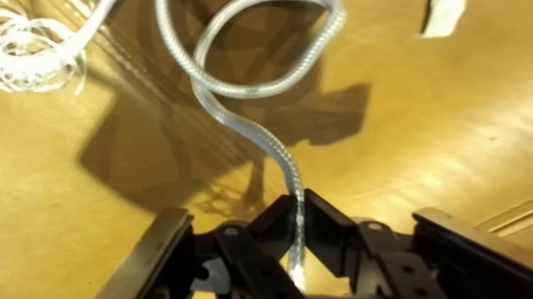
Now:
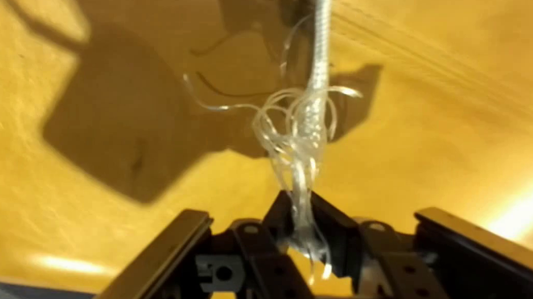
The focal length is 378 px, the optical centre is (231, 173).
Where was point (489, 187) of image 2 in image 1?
hidden
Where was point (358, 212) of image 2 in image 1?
hidden
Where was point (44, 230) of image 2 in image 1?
out of view
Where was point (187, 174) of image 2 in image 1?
out of view
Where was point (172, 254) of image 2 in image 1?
on the gripper
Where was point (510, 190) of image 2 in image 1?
hidden
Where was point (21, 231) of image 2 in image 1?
out of view
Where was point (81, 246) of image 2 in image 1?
out of view
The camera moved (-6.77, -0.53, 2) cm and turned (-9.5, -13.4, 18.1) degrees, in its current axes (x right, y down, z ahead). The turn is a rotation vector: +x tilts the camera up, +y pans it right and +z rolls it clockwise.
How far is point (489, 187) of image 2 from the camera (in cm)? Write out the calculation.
Match in image 1: hidden, so can't triangulate
Depth ~ 24.6 cm
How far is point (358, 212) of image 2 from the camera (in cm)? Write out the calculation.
Match in image 1: hidden, so can't triangulate
Depth ~ 25.5 cm
